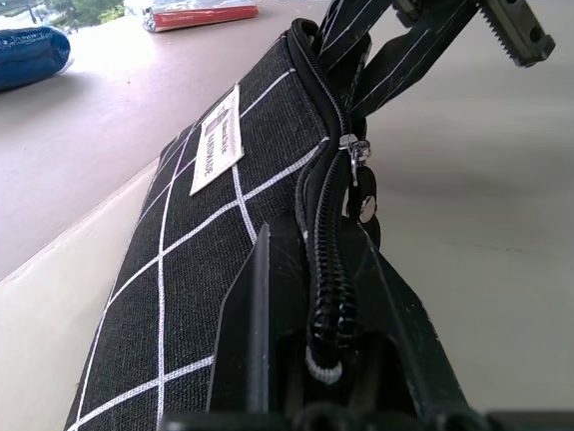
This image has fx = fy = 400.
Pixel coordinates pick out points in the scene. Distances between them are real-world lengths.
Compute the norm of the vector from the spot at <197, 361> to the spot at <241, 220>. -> 4.1 centimeters
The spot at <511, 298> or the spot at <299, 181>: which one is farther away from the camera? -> The spot at <511, 298>
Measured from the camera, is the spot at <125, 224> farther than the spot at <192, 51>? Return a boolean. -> False
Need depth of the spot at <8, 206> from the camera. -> 23.4 centimeters
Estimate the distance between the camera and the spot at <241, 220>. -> 11.8 centimeters
